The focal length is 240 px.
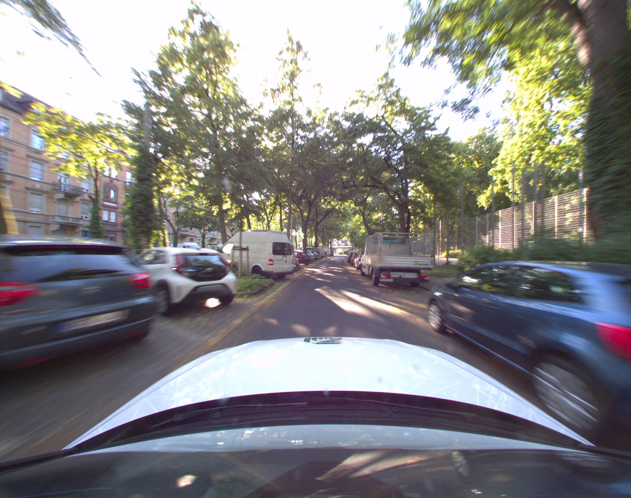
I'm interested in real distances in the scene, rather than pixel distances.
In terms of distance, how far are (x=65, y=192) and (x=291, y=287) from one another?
36.4 m

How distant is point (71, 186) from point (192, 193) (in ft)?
118

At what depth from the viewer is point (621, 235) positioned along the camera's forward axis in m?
5.16

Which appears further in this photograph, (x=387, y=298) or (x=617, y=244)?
(x=387, y=298)

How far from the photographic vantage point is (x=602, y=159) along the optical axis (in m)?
6.44

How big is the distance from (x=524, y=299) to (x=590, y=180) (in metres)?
7.17

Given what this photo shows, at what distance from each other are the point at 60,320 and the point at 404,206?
63.8 ft

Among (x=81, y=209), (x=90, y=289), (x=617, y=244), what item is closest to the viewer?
(x=90, y=289)

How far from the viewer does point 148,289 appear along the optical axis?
365cm

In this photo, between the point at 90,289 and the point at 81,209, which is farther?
the point at 81,209

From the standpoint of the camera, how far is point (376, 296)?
790 cm

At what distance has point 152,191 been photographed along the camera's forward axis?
10.8 m

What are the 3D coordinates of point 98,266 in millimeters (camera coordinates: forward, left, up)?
(3002, 2817, -240)

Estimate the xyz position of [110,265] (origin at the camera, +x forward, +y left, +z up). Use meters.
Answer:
(3.13, 2.78, -0.23)

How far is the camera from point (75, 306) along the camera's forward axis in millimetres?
2828

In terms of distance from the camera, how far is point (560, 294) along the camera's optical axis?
2.32 meters

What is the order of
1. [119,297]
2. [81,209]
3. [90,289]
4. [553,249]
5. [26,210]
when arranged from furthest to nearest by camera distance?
1. [81,209]
2. [26,210]
3. [553,249]
4. [119,297]
5. [90,289]

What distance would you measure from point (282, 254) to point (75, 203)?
36.3m

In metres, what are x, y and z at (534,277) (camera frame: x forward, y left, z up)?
(2.60, -2.37, -0.33)

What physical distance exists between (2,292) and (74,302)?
58 centimetres

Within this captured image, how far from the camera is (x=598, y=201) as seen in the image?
6317mm

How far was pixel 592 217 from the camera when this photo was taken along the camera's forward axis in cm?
666

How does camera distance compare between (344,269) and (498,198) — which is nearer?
(344,269)
